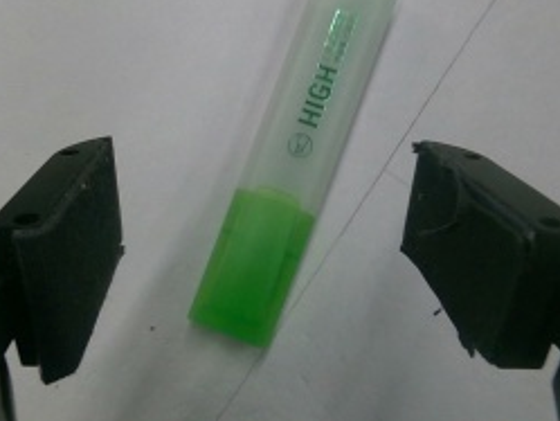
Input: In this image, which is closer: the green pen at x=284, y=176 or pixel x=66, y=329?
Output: pixel x=66, y=329
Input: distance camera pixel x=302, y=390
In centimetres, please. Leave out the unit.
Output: 14.1
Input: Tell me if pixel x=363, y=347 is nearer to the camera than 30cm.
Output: Yes.
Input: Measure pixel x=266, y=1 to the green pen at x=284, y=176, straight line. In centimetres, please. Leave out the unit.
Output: 6.6
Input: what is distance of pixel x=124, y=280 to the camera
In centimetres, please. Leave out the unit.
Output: 14.4
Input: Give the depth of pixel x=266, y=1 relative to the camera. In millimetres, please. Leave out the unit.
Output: 165
